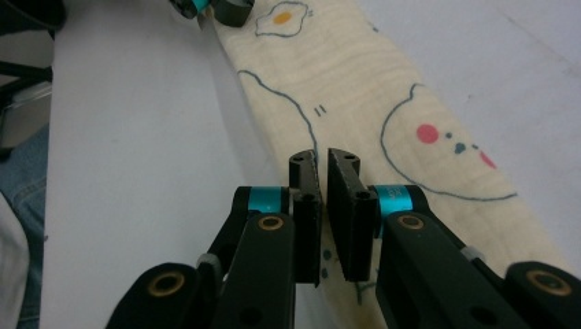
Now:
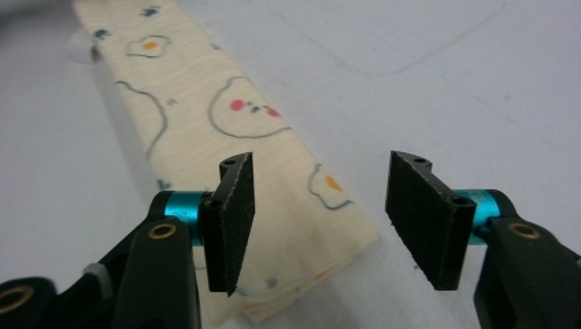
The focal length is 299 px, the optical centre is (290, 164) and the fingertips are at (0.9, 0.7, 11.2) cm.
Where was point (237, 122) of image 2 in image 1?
[431, 165]
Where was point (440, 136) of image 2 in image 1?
out of view
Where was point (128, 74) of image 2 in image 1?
[257, 63]
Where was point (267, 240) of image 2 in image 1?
out of view
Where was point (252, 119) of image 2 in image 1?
[457, 166]
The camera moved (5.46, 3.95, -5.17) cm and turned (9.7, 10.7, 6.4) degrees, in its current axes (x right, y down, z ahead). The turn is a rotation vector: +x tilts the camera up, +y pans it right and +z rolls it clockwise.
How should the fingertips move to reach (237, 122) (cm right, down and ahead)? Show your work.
Match in image 1: (431, 165)
Lens distortion: small
Corrected for the turn = (431, 165) rotated by (-9.7, -10.7, -6.4) degrees = (371, 202)
Disparity in x = 371 - 237 = 134 px
Pixels from centre = 371 - 290 = 81 px
Depth = (focal length × move right - pixels from centre × move ahead) / disparity = (299 × 5.46 - 81 × (-5.17)) / 134 = (1632.54 - (-418.77)) / 134 = 2051.31 / 134 = 15.3 cm
Right of the camera = (x - centre x) × depth / focal length = (237 - 290) × 15.3 / 299 = -2.7 cm
Down from the camera = (y - centre y) × depth / focal length = (122 - 164) × 15.3 / 299 = -2.1 cm
Offset = (right, down, depth) - fingertips = (-2.7, -2.1, 15.3) - (0.9, 0.7, 11.2) = (-3.6, -2.8, 4.1) cm
Between the fingers? no
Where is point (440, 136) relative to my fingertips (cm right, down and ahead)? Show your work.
Match in image 1: out of view, so can't triangulate
Depth by eye ≈ 16.2 cm
Right of the camera = (x - centre x) × depth / focal length = (440 - 290) × 16.2 / 299 = 8.1 cm
Down from the camera = (y - centre y) × depth / focal length = (136 - 164) × 16.2 / 299 = -1.5 cm
Offset = (right, down, depth) - fingertips = (8.1, -1.5, 16.2) - (0.9, 0.7, 11.2) = (7.2, -2.2, 5.0) cm
Between the fingers? no
